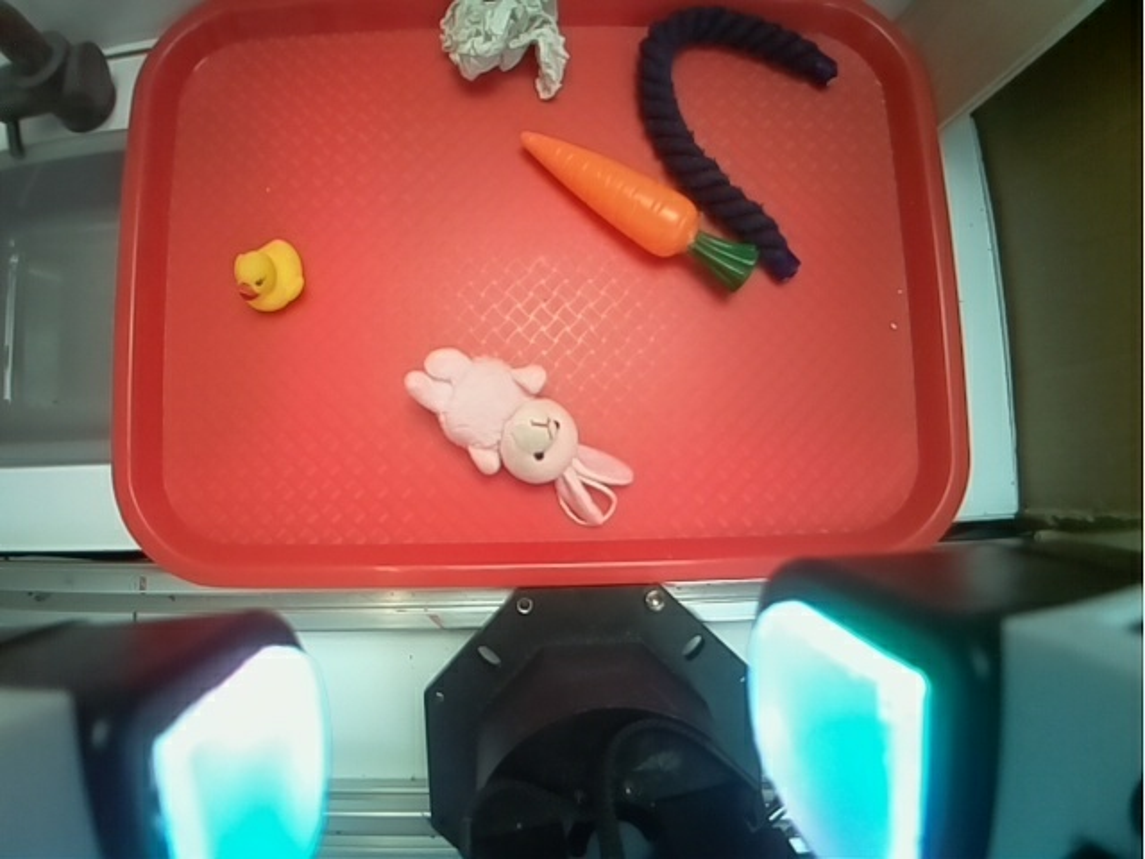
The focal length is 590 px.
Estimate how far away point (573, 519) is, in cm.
27.9
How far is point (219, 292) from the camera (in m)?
0.287
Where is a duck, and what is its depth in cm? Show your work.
Pixel: (269, 272)
Edges: (239, 291), (299, 264)
Apparent span = sqrt((299 - 239)**2 + (291 - 264)**2) = 66 px
True span ~ 3.0 cm
Distance from the camera = focal length * true span / apparent span = 590 * 3.0 / 66 = 26.8 cm
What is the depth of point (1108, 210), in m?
0.236
